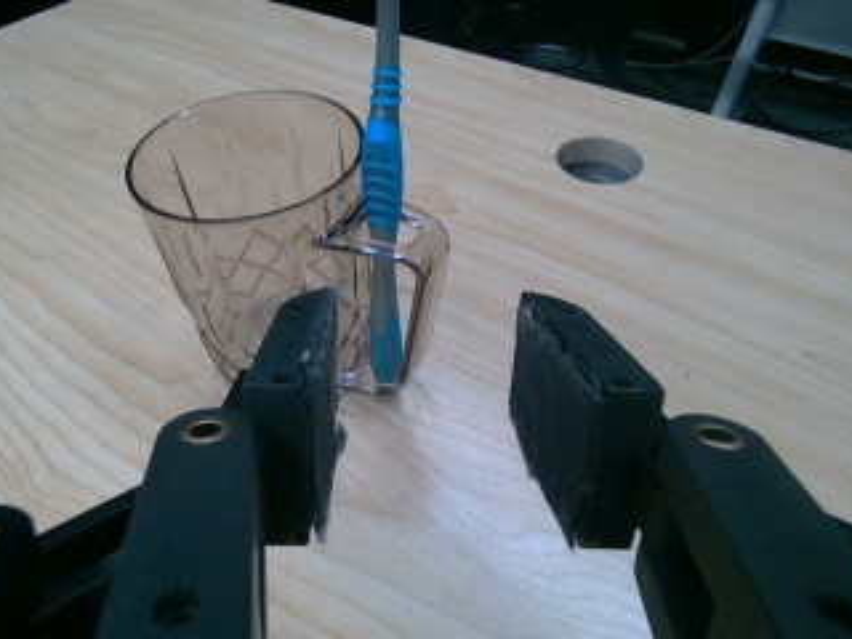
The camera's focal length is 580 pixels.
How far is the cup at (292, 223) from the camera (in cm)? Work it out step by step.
Physical size ≈ 12.8 cm
Endpoints: (229, 96), (377, 393)
Apparent size = √((377 - 229)² + (393 - 96)²) = 332 px
Depth = focal length × physical size / apparent size = 580 × 12.8 / 332 = 22.4 cm
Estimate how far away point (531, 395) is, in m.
0.096
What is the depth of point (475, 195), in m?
0.328
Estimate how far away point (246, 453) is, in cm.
6.7
